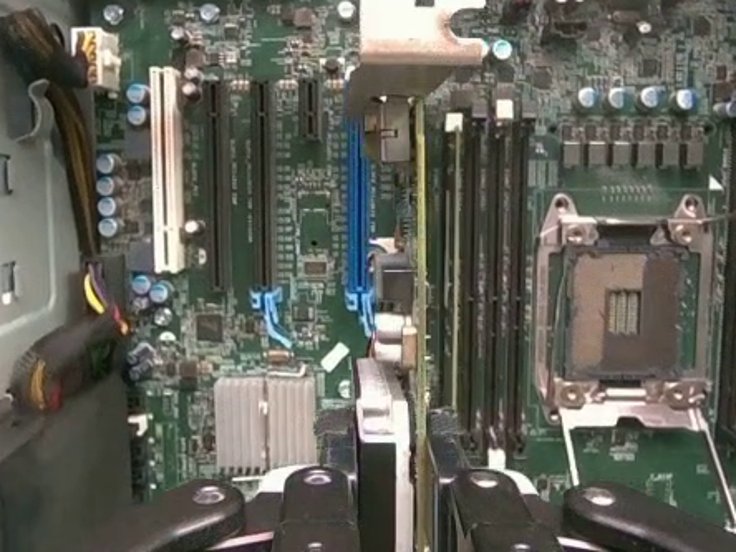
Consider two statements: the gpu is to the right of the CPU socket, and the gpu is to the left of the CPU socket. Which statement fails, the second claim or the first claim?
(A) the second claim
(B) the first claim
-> (B) the first claim
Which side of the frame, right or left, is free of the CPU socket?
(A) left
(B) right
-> (A) left
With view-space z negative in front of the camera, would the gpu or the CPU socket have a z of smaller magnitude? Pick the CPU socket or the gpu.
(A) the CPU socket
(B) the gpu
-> (B) the gpu
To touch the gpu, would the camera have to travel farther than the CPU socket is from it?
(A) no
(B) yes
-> (A) no
